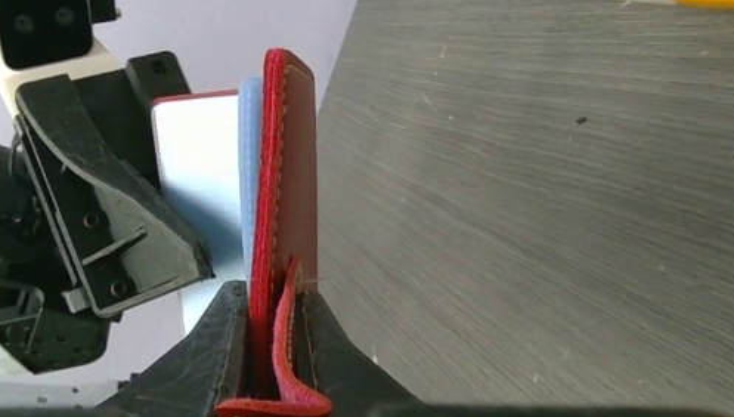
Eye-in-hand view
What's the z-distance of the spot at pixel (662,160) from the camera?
Approximately 30.4 cm
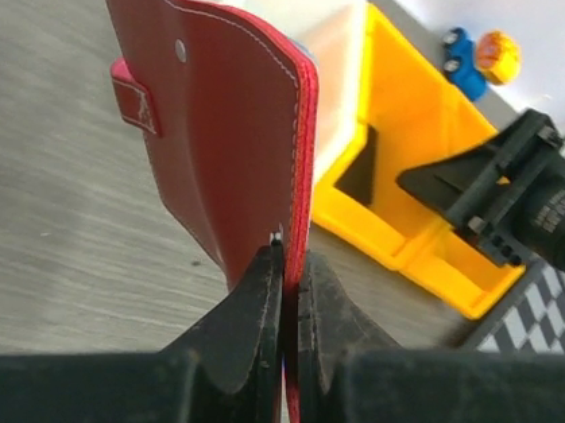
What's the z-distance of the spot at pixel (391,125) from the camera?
Approximately 53.9 cm
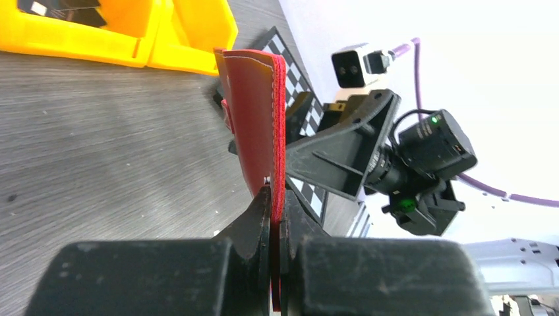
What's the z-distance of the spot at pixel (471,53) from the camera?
Approximately 62.6 cm
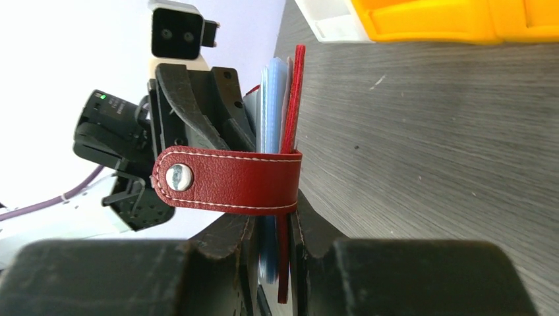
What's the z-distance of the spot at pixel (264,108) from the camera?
Approximately 11.3 cm
